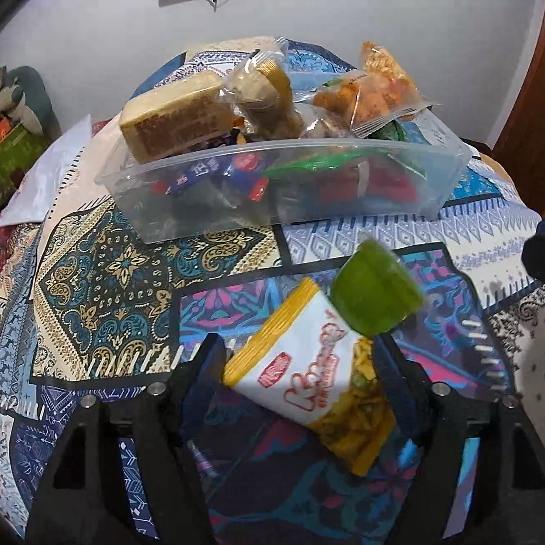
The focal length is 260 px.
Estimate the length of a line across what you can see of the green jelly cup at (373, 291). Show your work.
True span ≈ 4.2 cm
Endpoints: (349, 258), (397, 325)
Apparent span = √((397 − 349)² + (325 − 258)²) = 82 px
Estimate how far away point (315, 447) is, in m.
0.104
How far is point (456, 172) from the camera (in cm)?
15.7
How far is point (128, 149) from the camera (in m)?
0.138
